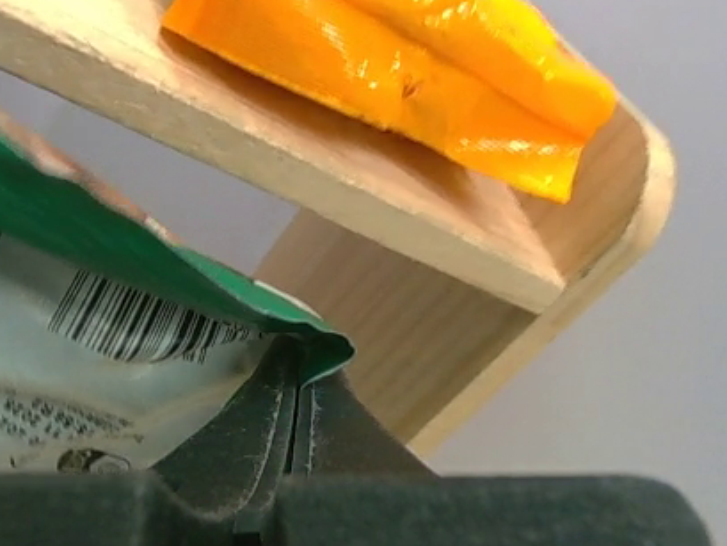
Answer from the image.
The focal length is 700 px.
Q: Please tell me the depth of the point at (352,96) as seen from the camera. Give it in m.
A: 0.190 metres.
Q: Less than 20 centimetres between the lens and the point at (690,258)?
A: Nope.
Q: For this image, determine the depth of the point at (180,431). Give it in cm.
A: 13.4 centimetres.
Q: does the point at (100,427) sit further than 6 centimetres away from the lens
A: Yep.
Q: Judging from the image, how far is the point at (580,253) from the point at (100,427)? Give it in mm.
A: 169 millimetres.
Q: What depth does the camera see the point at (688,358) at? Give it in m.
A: 0.358 metres.
